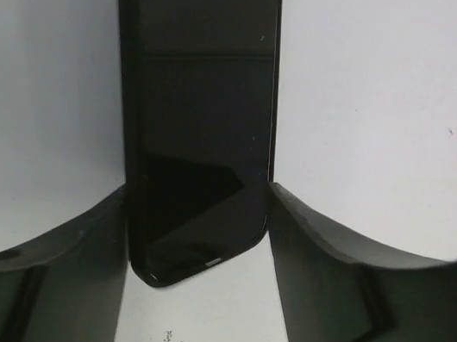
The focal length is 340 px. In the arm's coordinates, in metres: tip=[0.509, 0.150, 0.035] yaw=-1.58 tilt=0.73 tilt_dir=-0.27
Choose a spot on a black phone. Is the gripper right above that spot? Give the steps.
Black phone: at (200, 0)
Going straight down, the gripper lands at: (202, 190)
Offset right in the image ≈ -0.001 m
Offset up in the image ≈ 0.078 m
Image right, in the arm's axes = (cos(yaw), sin(yaw)) = (cos(-1.58), sin(-1.58)) = (-0.009, -1.000)
Image up, in the arm's axes = (-sin(yaw), cos(yaw)) = (1.000, -0.009)
Move = offset right × image right + offset up × image up = -0.001 × (-0.009, -1.000) + 0.078 × (1.000, -0.009) = (0.078, 0.000) m
Target = tip + move = (0.509, 0.150) + (0.078, 0.000) = (0.587, 0.150) m
Length of the move = √(0.078² + 0.000²) = 0.078 m
Lined up (within 0.02 m)? 0.078 ≥ 0.02, so no
